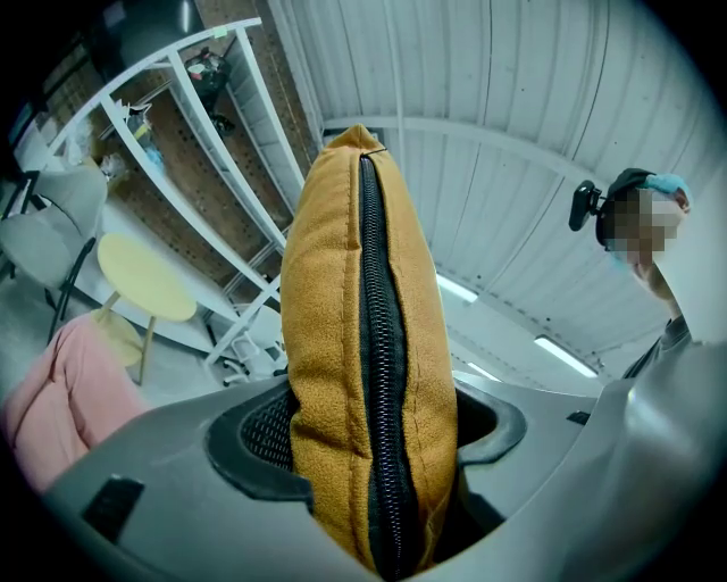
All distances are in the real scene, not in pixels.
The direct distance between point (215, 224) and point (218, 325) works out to one hundred nineteen centimetres.
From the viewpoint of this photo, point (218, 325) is one hundred seventy-one centimetres away.
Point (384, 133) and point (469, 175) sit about ninety-nine centimetres from each other.
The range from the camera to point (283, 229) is two hundred three centimetres.
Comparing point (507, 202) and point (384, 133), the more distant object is point (384, 133).
